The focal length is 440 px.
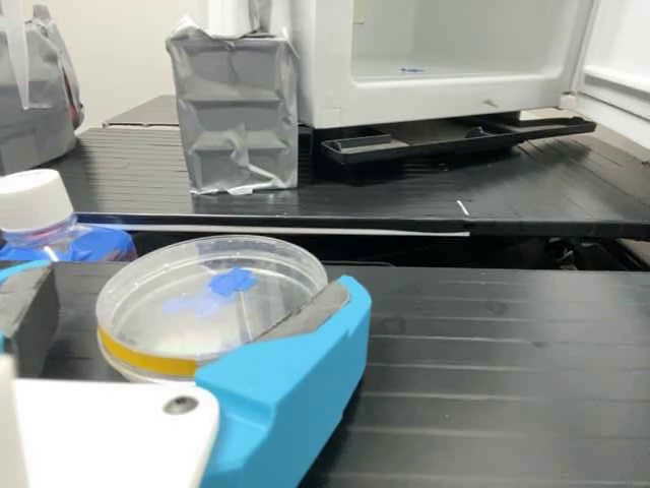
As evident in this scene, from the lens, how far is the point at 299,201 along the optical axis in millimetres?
340

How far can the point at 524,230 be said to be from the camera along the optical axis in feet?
1.011

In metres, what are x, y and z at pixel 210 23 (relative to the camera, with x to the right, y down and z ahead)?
(-0.080, -0.149, 0.302)

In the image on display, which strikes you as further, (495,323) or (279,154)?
(279,154)

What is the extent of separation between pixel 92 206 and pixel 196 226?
82 mm

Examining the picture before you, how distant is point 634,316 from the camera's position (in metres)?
0.194

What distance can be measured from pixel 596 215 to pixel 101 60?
113.7 centimetres

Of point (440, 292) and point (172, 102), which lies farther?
point (172, 102)

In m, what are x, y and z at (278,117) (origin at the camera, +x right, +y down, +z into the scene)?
(-0.038, -0.097, 0.338)

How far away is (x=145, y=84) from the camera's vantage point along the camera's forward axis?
1.096 meters

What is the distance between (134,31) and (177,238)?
3.071ft

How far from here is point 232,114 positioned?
1.088 feet

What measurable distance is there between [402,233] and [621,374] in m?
0.170

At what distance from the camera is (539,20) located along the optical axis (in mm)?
503

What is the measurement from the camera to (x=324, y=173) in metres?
0.395

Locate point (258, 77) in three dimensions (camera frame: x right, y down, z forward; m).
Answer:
(-0.051, -0.120, 0.322)

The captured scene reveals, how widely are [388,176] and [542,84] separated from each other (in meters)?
0.239

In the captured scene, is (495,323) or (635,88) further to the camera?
(635,88)

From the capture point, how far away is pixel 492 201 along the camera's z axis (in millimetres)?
338

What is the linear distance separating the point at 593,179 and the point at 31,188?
41.3cm

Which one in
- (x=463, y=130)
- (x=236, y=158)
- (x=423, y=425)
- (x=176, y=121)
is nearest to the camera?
(x=423, y=425)

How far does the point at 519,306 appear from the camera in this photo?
0.199m

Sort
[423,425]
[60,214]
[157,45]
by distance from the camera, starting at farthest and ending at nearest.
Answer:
[157,45], [60,214], [423,425]
